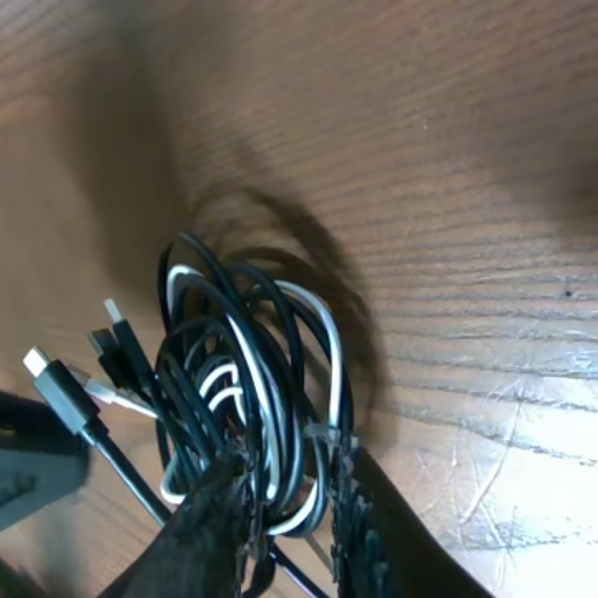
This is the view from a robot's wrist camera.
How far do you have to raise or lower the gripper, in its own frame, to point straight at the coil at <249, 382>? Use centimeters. It's 2.6 cm down in the gripper's frame.
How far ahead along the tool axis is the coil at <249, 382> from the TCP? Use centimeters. It's 7.4 cm.
